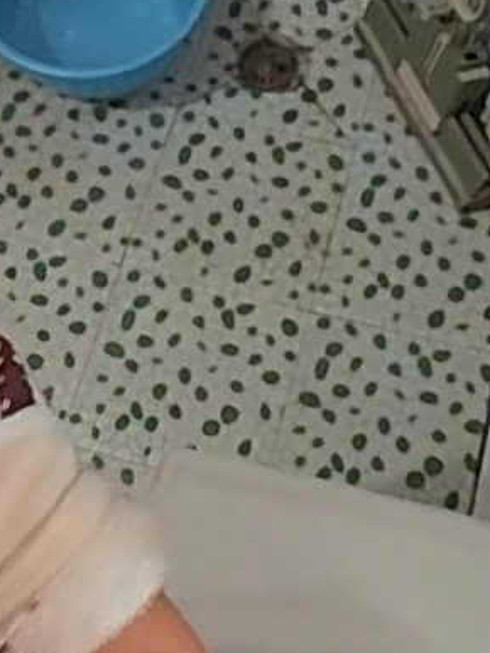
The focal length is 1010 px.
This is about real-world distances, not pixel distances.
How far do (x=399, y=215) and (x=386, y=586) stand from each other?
1149 millimetres

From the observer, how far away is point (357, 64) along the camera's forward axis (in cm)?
178.8

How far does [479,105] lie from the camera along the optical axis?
5.428 feet

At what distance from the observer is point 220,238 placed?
164.4cm

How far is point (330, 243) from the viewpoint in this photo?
1.658 metres

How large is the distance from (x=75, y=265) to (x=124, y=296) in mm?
92

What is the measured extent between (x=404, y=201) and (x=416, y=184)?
3.5 cm

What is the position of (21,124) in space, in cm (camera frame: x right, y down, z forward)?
(-36.9, -33.2, 168.3)

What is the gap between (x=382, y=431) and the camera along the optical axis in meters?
1.532

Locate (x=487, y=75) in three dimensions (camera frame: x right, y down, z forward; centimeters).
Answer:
(37.9, -39.2, 162.5)

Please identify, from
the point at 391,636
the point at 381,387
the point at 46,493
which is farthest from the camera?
the point at 381,387

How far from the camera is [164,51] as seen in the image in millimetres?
1795

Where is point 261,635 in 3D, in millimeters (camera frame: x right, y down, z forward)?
(9, 181, 581)

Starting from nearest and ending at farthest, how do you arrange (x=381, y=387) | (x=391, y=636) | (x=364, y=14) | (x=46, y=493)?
(x=46, y=493) → (x=391, y=636) → (x=381, y=387) → (x=364, y=14)

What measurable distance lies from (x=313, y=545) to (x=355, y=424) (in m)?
0.941

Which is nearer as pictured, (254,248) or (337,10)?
(254,248)

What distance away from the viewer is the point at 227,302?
5.270 ft

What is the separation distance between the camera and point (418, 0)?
1777mm

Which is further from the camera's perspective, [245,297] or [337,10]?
[337,10]

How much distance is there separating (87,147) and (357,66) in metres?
0.489

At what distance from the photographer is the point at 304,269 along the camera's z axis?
1.637 metres

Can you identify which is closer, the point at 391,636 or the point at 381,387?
the point at 391,636

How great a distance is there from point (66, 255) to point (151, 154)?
0.238 metres
